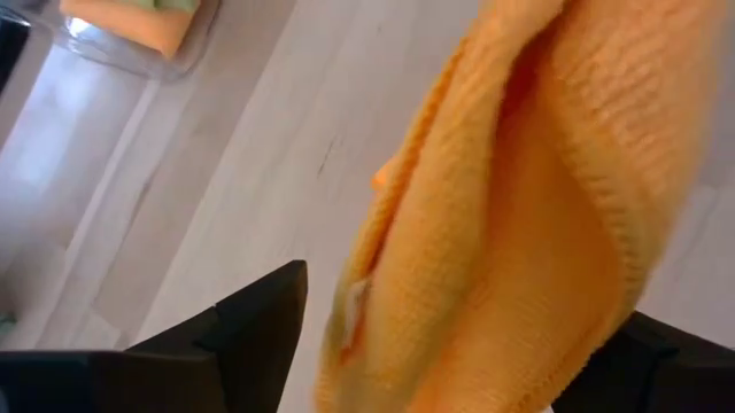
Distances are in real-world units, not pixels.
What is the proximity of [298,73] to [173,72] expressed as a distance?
106 millimetres

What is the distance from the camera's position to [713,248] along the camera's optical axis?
0.624 feet

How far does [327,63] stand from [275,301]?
21.3 centimetres

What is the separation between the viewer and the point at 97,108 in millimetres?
302

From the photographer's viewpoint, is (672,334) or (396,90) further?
(396,90)

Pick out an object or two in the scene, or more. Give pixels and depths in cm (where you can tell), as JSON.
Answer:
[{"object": "bin", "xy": [139, 36], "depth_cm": 26.9}, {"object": "towel", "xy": [517, 207]}]

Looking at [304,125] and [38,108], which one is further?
[38,108]

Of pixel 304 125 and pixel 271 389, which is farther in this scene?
pixel 304 125

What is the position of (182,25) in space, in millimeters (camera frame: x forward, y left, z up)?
(270, 138, 136)

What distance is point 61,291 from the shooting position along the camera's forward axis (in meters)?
0.289

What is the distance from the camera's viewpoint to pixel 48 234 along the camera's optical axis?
29.9 cm

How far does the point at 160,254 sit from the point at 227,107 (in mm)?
119

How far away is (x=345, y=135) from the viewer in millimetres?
247

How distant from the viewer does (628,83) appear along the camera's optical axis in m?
0.051

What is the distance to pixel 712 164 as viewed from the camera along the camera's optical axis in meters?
0.195

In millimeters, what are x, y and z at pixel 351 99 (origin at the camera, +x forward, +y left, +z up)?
(248, 12, 75)

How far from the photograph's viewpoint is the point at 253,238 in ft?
0.835

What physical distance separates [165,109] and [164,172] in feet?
0.164
